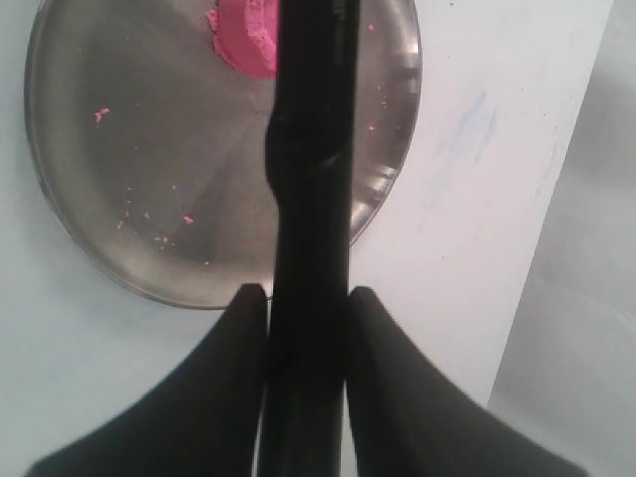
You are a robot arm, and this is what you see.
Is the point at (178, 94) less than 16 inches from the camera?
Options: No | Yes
Yes
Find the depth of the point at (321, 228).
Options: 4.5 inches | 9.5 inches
4.5 inches
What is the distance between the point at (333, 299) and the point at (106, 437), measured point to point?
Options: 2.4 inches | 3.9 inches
2.4 inches
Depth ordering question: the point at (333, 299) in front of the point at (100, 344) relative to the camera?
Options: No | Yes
Yes
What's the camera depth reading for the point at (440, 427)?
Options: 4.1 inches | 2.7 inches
2.7 inches
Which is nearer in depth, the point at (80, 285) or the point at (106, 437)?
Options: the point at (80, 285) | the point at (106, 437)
the point at (106, 437)
